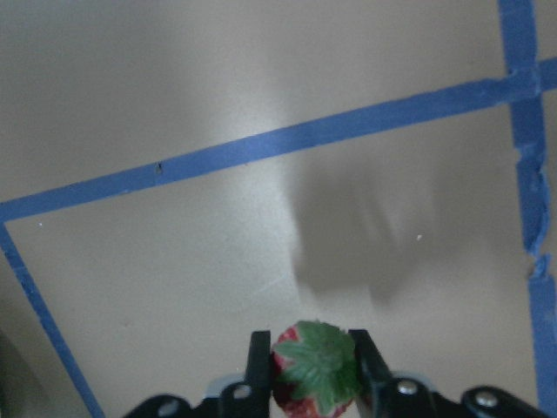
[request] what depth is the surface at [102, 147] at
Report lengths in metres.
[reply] Estimated at 0.173 metres.
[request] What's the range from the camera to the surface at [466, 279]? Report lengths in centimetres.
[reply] It's 15.9 centimetres away.
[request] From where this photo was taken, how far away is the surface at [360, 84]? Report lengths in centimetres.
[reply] It's about 14.1 centimetres away.
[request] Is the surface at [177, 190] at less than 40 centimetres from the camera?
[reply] yes
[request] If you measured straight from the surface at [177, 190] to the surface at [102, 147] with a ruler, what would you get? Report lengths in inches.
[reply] Just about 1.5 inches.
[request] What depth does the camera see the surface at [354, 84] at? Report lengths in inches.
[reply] Maybe 5.6 inches.
